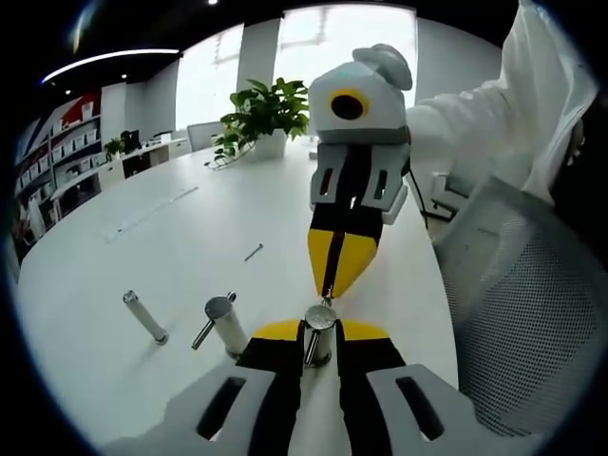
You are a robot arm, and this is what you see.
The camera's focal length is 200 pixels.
Depth reading at pixel (219, 351)?
a. 27.2 cm b. 52.4 cm c. 14.1 cm
Answer: c
I'm trying to figure out if pixel (334, 256) or pixel (294, 127) is closer to the camera. Which?
a. pixel (294, 127) b. pixel (334, 256)
Answer: b
Is pixel (414, 80) less than 80 cm out from the lens?
a. No b. Yes
Answer: a
From where this photo was taken, how far away is pixel (334, 322)?
a. 5.9 cm b. 11.6 cm c. 23.1 cm d. 45.9 cm
Answer: b
Less than 10 cm between the lens and pixel (376, 136)?
a. No b. Yes
Answer: a
What is the depth value of pixel (171, 345)?
a. 13.1 cm b. 8.7 cm c. 5.8 cm
Answer: a
dist pixel (334, 256) to pixel (294, 127)?
a. 137.0 cm b. 21.0 cm c. 39.3 cm d. 73.4 cm
Answer: d
